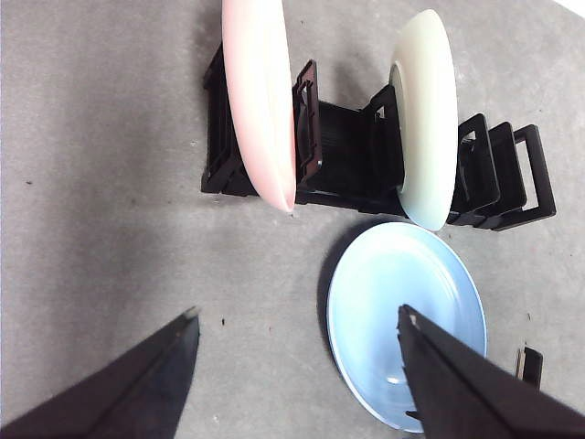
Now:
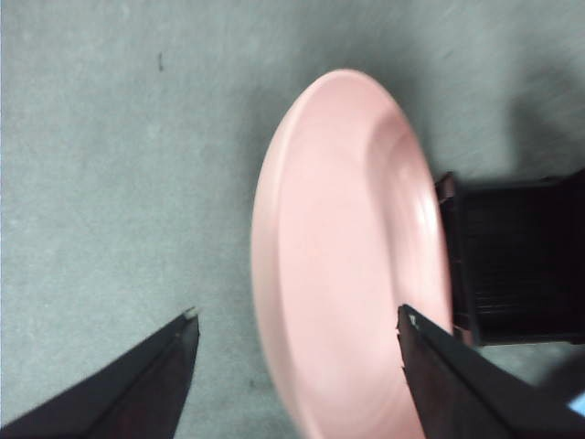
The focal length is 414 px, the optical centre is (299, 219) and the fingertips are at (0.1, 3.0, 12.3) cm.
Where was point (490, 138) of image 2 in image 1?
[324, 81]
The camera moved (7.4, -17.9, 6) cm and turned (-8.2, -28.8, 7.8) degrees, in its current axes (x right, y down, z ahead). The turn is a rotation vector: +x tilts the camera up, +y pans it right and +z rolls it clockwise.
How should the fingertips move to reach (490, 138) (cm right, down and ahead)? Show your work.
Match in image 1: (324, 81)
Lens distortion: small
Corrected for the turn = (324, 81) rotated by (8.2, 28.8, -7.8) degrees = (540, -40)
Shift in y = -40 - 138 = -178 px
Pixels from centre = -40 - 219 = -259 px
Depth = (focal length * move down - pixels from centre * move ahead) / shift = (414 * (-17.9) - (-259) * 6) / (-178) = (-7410.6 - (-1554)) / (-178) = -5856.6 / (-178) = 32.9 cm
Right of the camera: about 15.0 cm
Down from the camera: about -6.4 cm
Offset = (right, down, depth) - fingertips = (15.0, -6.4, 32.9) - (0.1, 3.0, 12.3) = (14.9, -9.4, 20.6) cm
Would the fingertips close on that exact spot? no
